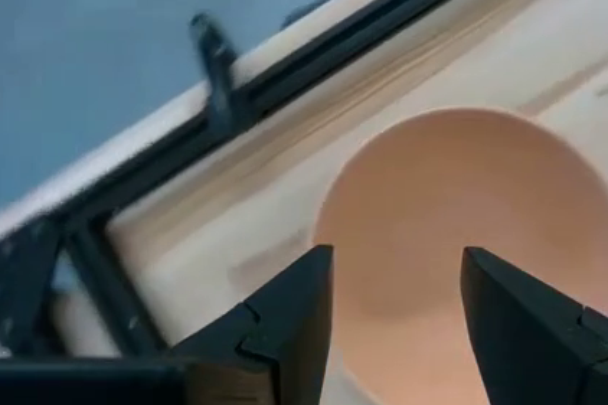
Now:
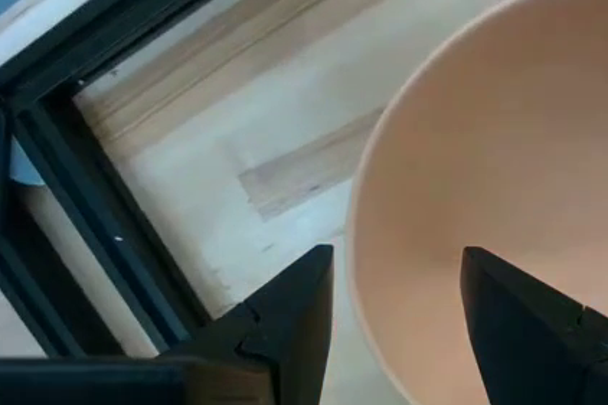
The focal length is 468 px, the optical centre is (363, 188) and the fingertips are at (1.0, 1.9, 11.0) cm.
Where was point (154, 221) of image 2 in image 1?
[160, 314]
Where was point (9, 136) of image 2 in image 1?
[58, 251]
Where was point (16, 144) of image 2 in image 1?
[62, 258]
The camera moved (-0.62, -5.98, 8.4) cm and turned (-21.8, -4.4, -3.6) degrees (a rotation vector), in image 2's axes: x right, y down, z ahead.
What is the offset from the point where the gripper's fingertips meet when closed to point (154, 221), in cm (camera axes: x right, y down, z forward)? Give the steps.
In image 1: (160, 314)
Lens distortion: small
Corrected for the turn = (160, 314) rotated by (21.8, 4.4, 3.6) degrees = (204, 121)
Shift in y = 121 - 221 = -100 px
Pixels from centre = 121 - 188 = -67 px
Depth = (focal length * move down - pixels from centre * move ahead) / shift = (468 * (-5.98) - (-67) * 8.4) / (-100) = (-2798.64 - (-562.8)) / (-100) = -2235.84 / (-100) = 22.4 cm
Right of the camera = (x - centre x) * depth / focal length = (154 - 363) * 22.4 / 468 = -10.0 cm
Down from the camera = (y - centre y) * depth / focal length = (221 - 188) * 22.4 / 468 = 1.6 cm
From the fingertips = (right, down, depth) - fingertips = (-10.0, 1.6, 22.4) - (1.0, 1.9, 11.0) = (-11.0, -0.3, 11.4) cm
Would the fingertips close on that exact spot? no
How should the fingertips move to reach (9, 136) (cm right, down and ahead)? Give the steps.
In image 1: (58, 251)
Lens distortion: small
Corrected for the turn = (58, 251) rotated by (21.8, 4.4, 3.6) degrees = (102, 53)
Shift in x = 102 - 9 = 93 px
Pixels from centre = 102 - 363 = -261 px
Depth = (focal length * move right - pixels from centre * move ahead) / shift = (468 * (-0.62) - (-261) * 8.4) / 93 = (-290.16 - (-2192.4)) / 93 = 1902.24 / 93 = 20.5 cm
Right of the camera ≈ -15.8 cm
Down from the camera ≈ -2.3 cm
From the fingertips = (right, down, depth) - fingertips = (-15.8, -2.3, 20.5) - (1.0, 1.9, 11.0) = (-16.8, -4.2, 9.5) cm
Would the fingertips close on that exact spot? no
